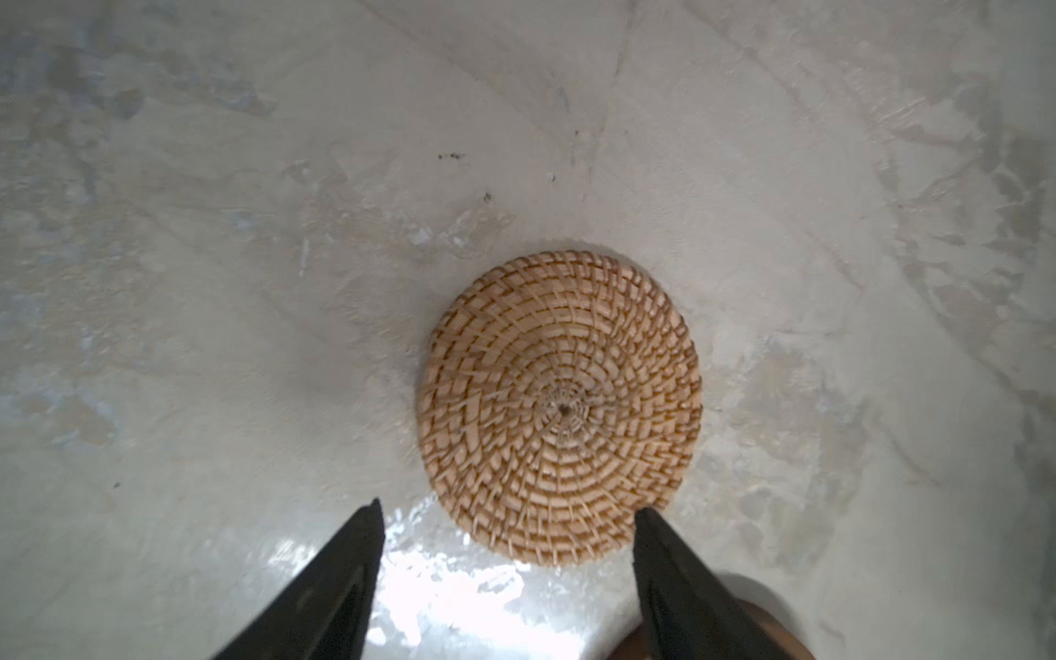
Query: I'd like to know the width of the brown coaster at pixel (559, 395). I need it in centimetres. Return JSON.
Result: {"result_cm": 10.5}
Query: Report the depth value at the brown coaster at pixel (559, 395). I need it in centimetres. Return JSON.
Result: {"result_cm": 13.3}
